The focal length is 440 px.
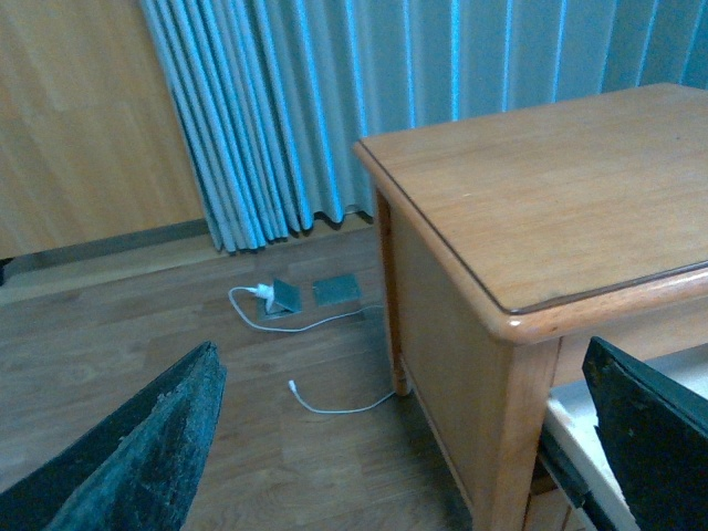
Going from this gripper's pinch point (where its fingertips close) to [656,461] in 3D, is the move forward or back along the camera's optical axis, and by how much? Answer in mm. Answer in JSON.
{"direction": "back", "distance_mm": 24}

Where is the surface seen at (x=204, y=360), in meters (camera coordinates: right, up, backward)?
(-0.031, -0.018, -0.091)

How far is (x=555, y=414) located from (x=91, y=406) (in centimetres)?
97.2

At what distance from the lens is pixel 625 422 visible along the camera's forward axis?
0.084 meters

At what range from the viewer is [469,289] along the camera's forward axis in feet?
1.015

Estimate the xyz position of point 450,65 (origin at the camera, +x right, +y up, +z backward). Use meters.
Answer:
(0.279, 0.594, -1.265)

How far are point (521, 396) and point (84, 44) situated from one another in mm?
1339

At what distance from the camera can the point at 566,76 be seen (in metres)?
1.392

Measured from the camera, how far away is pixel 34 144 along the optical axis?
4.077 feet

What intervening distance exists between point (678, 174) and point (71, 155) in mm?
1446

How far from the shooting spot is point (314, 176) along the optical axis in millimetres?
1419

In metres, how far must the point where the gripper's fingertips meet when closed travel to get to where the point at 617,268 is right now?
0.263

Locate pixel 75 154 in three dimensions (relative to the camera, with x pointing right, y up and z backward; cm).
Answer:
(-81.4, 34.4, -128.0)

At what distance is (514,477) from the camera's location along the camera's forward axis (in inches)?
15.48

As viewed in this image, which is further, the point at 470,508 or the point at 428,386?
the point at 428,386

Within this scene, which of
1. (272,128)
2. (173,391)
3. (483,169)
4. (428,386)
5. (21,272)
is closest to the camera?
(173,391)

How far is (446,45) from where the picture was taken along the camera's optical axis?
1.241 metres

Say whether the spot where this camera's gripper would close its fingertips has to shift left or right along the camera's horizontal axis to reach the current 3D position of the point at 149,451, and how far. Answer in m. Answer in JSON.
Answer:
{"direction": "left", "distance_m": 0.043}

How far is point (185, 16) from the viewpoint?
104.1 centimetres

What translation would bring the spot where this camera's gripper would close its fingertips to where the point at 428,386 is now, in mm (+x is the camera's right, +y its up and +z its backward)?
(100, -145, -538)

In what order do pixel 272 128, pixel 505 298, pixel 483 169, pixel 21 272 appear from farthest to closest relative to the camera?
1. pixel 21 272
2. pixel 272 128
3. pixel 483 169
4. pixel 505 298

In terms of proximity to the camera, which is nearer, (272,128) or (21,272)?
(272,128)

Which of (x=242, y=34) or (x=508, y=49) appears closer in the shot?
(x=242, y=34)

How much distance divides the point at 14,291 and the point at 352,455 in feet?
4.160

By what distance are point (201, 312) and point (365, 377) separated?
0.521 meters

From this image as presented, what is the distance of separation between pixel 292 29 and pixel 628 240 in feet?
3.591

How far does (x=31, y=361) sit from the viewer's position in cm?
110.6
